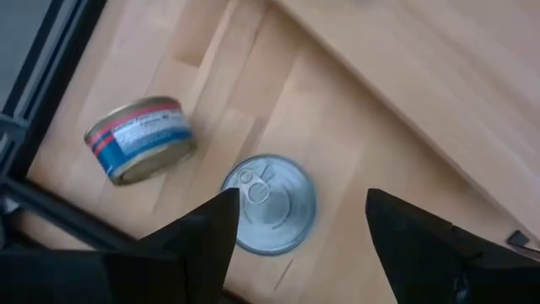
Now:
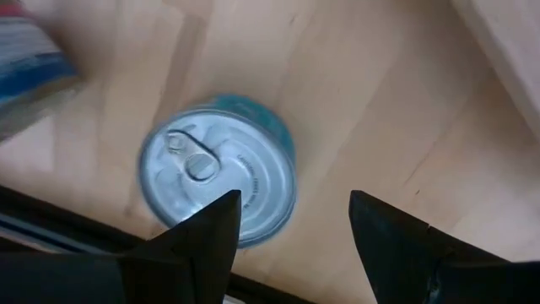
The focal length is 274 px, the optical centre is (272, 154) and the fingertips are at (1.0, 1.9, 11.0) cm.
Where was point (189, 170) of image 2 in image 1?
[250, 194]
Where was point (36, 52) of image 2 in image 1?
[183, 125]
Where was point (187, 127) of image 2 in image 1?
[253, 166]
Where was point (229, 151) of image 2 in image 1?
[277, 183]
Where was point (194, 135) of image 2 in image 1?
[257, 171]
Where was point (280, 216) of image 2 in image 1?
[298, 235]
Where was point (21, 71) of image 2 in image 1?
[174, 132]
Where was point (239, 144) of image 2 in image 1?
[283, 178]
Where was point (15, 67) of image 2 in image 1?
[174, 129]
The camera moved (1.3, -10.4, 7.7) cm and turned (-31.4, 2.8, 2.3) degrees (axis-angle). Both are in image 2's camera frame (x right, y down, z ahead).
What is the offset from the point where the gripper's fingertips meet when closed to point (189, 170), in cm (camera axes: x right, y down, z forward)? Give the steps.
Match in image 1: (250, 194)
Lens distortion: small
With the camera's turn undone = (250, 194) rotated by (31.4, -2.8, -2.3) degrees = (232, 38)
Disparity in y = 38 - 170 = -132 px
Pixels from centre = 38 - 154 = -116 px
Depth = (focal length * move down - pixels from centre * move ahead) / disparity = (274 * (-10.4) - (-116) * 7.7) / (-132) = (-2849.6 - (-893.2)) / (-132) = -1956.4 / (-132) = 14.8 cm
Right of the camera = (x - centre x) * depth / focal length = (189 - 272) * 14.8 / 274 = -4.5 cm
Down from the camera = (y - centre y) * depth / focal length = (170 - 154) * 14.8 / 274 = 0.9 cm
Offset = (right, down, depth) - fingertips = (-4.5, 0.9, 14.8) - (1.0, 1.9, 11.0) = (-5.5, -1.0, 3.8) cm
Between the fingers? no
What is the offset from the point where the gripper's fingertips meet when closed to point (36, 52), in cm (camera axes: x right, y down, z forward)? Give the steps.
Match in image 1: (183, 125)
Lens distortion: small
With the camera's turn undone = (183, 125) rotated by (31.4, -2.8, -2.3) degrees = (138, -53)
Disparity in y = -53 - 52 = -105 px
Pixels from centre = -53 - 154 = -207 px
Depth = (focal length * move down - pixels from centre * move ahead) / disparity = (274 * (-10.4) - (-207) * 7.7) / (-105) = (-2849.6 - (-1593.9)) / (-105) = -1255.7 / (-105) = 12.0 cm
Right of the camera: about -10.5 cm
Down from the camera: about -4.5 cm
Offset = (right, down, depth) - fingertips = (-10.5, -4.5, 12.0) - (1.0, 1.9, 11.0) = (-11.5, -6.4, 1.0) cm
Between the fingers? no
